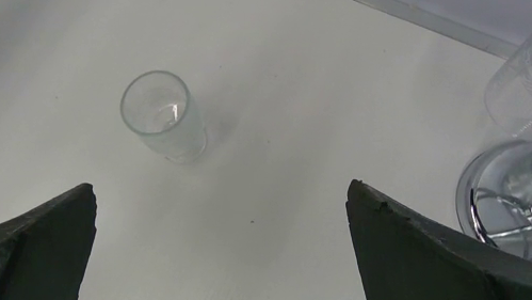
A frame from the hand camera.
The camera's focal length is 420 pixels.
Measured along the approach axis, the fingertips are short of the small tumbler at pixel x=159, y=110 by 235 millimeters.
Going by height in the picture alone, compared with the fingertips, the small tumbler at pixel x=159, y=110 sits higher.
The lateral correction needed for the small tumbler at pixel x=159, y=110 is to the left.
